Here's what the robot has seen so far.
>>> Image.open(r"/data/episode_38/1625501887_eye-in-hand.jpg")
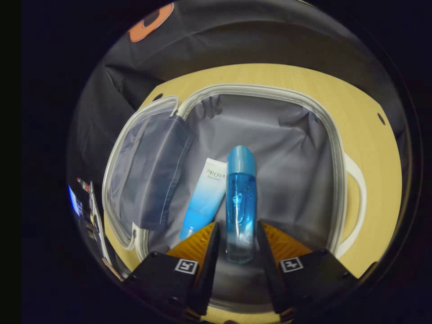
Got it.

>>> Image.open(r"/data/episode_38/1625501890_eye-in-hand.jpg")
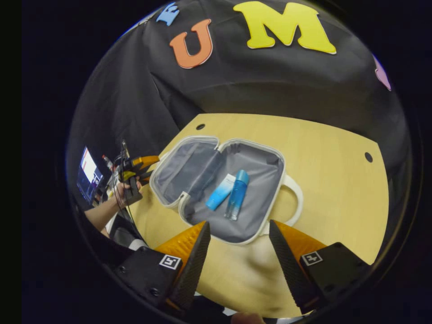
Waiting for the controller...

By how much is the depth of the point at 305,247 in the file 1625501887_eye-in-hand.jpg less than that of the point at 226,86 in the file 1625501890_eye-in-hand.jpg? 535 mm.
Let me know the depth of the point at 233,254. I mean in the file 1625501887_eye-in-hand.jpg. Approximately 124 mm.
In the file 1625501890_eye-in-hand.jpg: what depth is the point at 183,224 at Approximately 439 mm.
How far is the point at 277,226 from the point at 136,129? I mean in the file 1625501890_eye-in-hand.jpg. Approximately 963 mm.
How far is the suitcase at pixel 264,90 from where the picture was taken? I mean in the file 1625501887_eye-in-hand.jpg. Approximately 191 mm.
